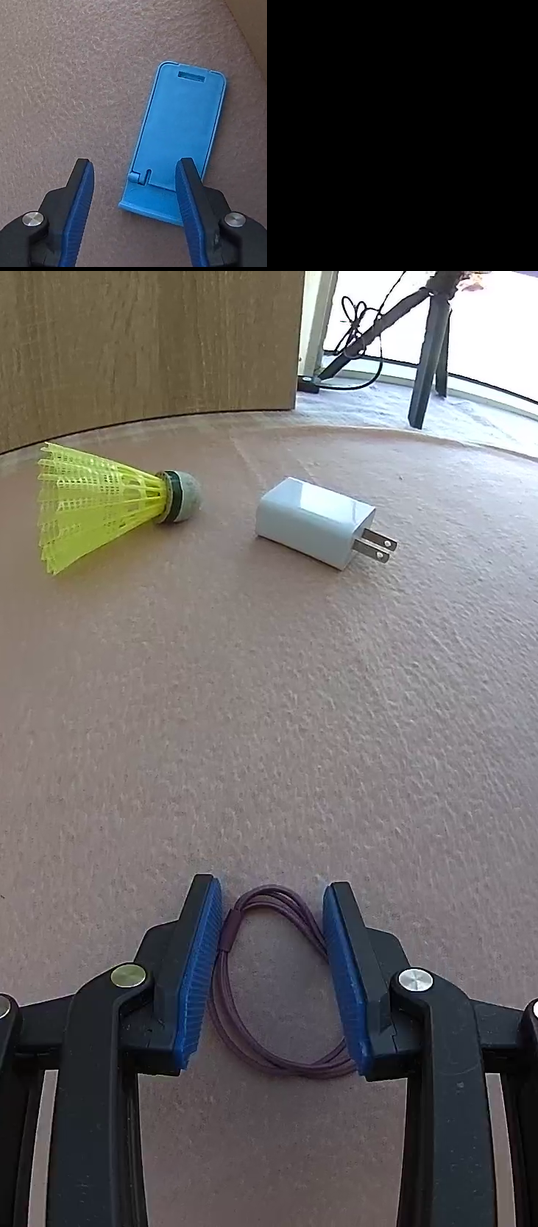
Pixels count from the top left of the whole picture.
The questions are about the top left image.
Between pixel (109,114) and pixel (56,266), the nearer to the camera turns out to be pixel (56,266).
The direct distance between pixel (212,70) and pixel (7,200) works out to 14.3 cm.
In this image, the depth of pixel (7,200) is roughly 16.1 cm.
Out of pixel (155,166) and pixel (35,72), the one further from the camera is pixel (35,72).
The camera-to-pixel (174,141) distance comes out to 13.7 cm.
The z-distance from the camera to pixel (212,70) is 13.7 cm.
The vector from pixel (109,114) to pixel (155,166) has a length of 3.8 cm.
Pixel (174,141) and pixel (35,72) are 9.5 cm apart.
